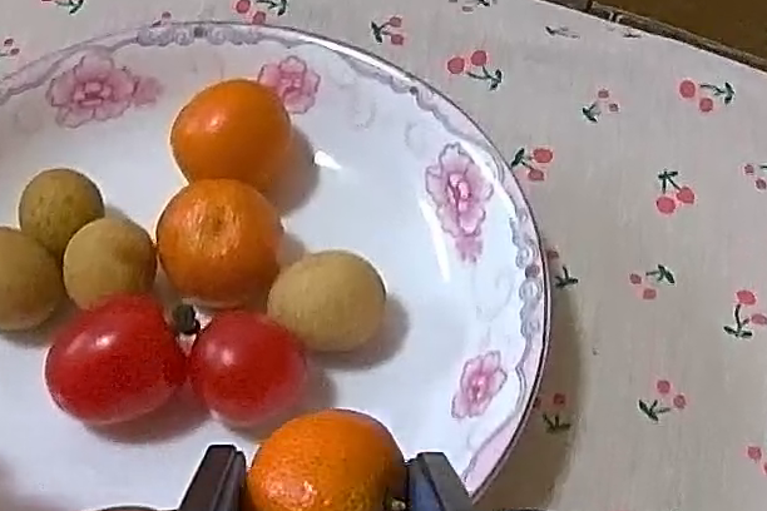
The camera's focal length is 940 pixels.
Operator: Pulling the red cherry tomato @ (113,360) to centre it in the picture: is the trailing edge its right or left side?
A. right
B. left
Robot: B
Operator: Measuring x from the photo's centre, increasing to the right, is the red cherry tomato @ (113,360)'s horizontal error negative or positive?
A. positive
B. negative
Robot: B
